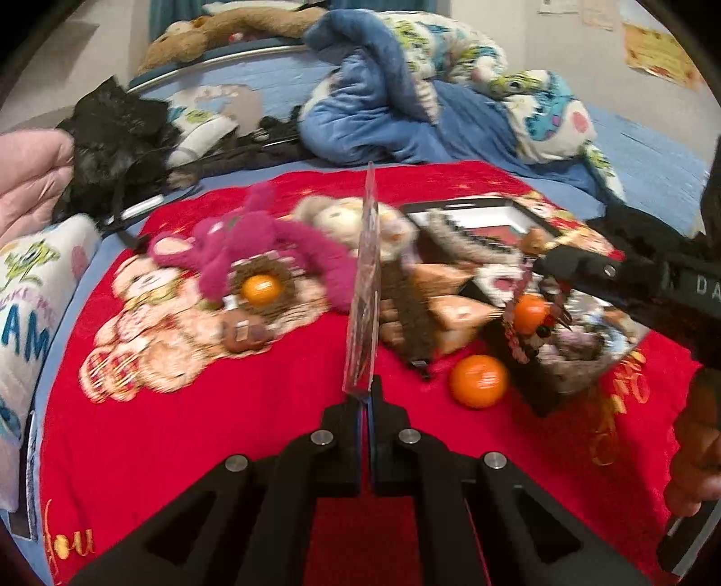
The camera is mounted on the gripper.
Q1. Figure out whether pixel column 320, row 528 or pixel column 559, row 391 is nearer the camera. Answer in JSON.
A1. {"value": "pixel column 320, row 528"}

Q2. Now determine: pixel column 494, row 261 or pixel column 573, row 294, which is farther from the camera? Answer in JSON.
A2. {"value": "pixel column 494, row 261"}

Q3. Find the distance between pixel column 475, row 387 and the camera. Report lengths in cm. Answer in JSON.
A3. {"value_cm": 17.2}

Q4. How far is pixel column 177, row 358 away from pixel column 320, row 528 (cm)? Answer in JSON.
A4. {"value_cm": 17.7}

